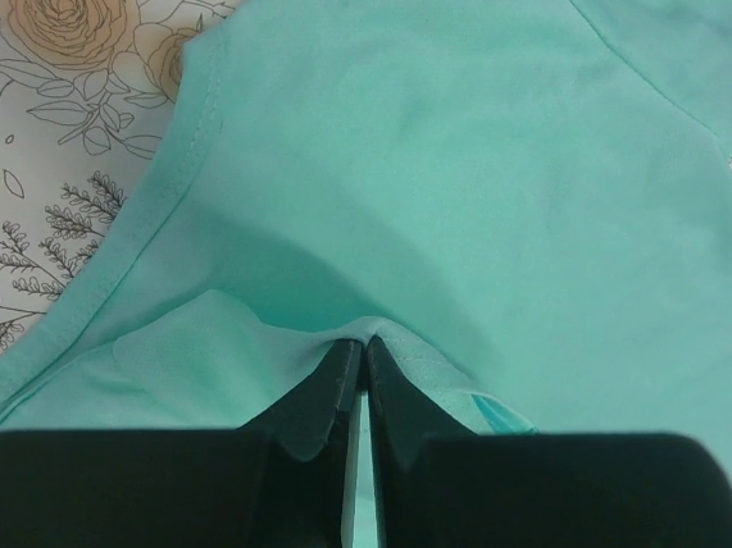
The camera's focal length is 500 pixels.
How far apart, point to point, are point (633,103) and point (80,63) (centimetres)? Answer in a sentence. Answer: The segment joining point (633,103) and point (80,63) has a length of 22.7 cm.
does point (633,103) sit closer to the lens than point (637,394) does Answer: yes
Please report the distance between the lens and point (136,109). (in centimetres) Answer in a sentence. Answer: The camera sees point (136,109) at a depth of 17.5 cm.
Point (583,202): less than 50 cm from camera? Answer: yes
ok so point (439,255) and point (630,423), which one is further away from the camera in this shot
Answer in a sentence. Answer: Ranking point (439,255) and point (630,423) by depth, the farther comes out as point (630,423).
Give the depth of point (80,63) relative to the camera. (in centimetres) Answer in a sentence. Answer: The camera depth at point (80,63) is 16.6 cm.
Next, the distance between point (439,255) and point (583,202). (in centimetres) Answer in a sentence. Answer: A string stretched from point (439,255) to point (583,202) would measure 7.8 cm.
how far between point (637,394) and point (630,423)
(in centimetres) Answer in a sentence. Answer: A string stretched from point (637,394) to point (630,423) would measure 1.9 cm.
